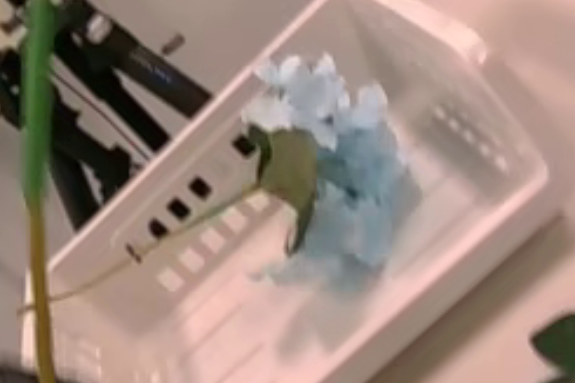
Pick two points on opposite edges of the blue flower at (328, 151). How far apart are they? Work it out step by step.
Physical size ~ 15.2 cm
Edges: (315, 65), (349, 283)
Size in pixels = sqrt((349 - 315)**2 + (283 - 65)**2) = 221 px
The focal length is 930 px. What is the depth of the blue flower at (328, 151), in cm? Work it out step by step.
Distance = focal length * physical size / size in pixels = 930 * 15.2 / 221 = 64.0 cm
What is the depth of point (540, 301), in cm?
50.3
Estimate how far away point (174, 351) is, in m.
0.740
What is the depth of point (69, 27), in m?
1.026
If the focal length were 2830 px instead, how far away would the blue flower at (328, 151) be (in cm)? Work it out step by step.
Distance = focal length * physical size / size in pixels = 2830 * 15.2 / 221 = 194.6 cm
